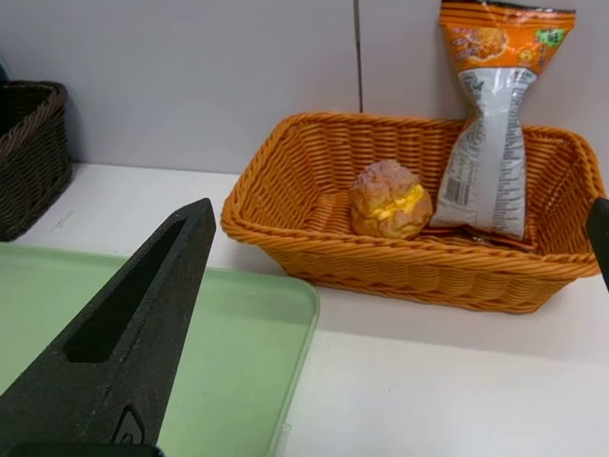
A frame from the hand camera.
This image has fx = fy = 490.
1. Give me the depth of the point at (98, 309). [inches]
3.4 inches
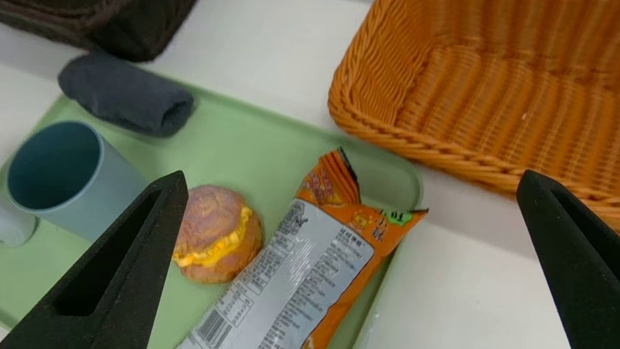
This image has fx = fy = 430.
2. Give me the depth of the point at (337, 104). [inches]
12.1 inches
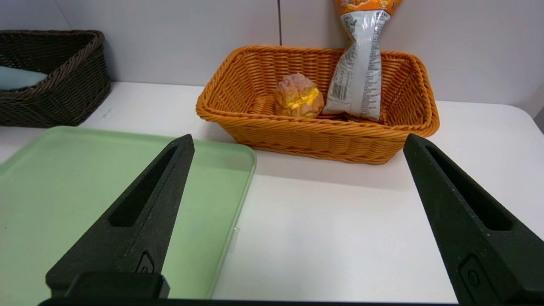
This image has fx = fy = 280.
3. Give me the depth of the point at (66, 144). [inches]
17.7 inches
